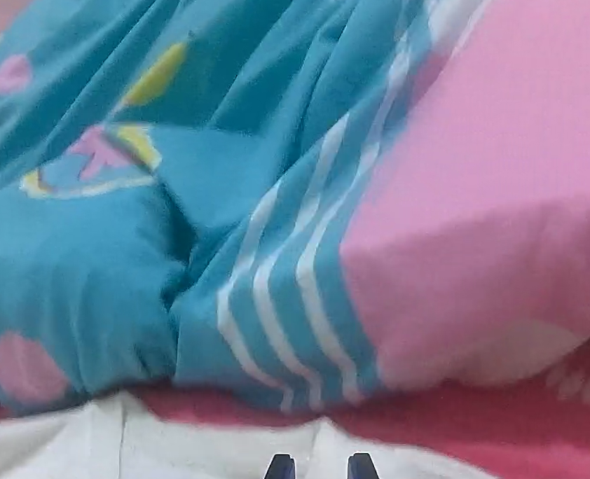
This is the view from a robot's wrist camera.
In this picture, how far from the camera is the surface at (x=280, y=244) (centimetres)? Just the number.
23.0
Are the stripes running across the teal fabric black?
No, they're white.
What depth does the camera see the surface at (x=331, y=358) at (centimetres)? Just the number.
22.6
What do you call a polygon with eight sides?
An octagon
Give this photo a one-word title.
Bedding
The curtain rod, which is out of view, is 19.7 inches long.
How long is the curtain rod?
19.7 inches
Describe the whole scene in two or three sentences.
Rumpled teal and pink bedding fills most of the view, with white stripes and a few yellow and pink designs on the teal part. Below it is a strip of darker pink or red fabric, and a white cloth lies along the bottom. Two dark gripper tips poke in at the bottom edge.
